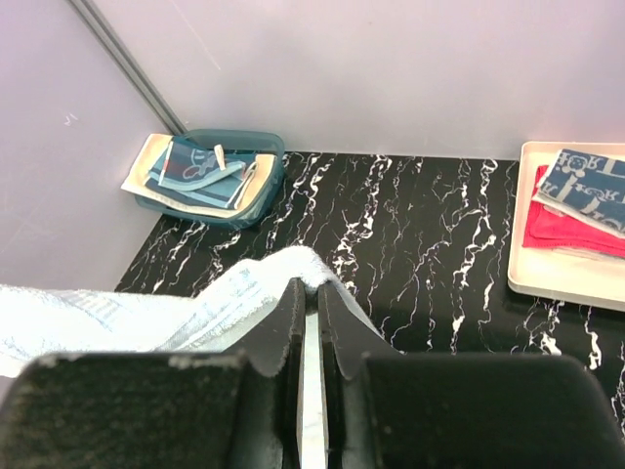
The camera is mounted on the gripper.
**The teal basket seen at 253,212: how much farther than point 499,68? Round it. Tell me briefly.**
Roughly 23 centimeters.

**Point 251,108: how much farther than point 563,177? Round it. Tell me briefly.**
Roughly 27 centimeters.

**Point 75,60: how much farther than point 566,241? Round it. Tell me briefly.**
Roughly 20 centimeters.

**Point 479,114: how much farther than point 116,450? Round it. Tell me briefly.**
Roughly 63 centimeters.

**Estimate how far point 479,114 lies from the teal basket seen at 253,212 in the physical scene. Round it. Tell me briefly.**
Roughly 47 centimeters.

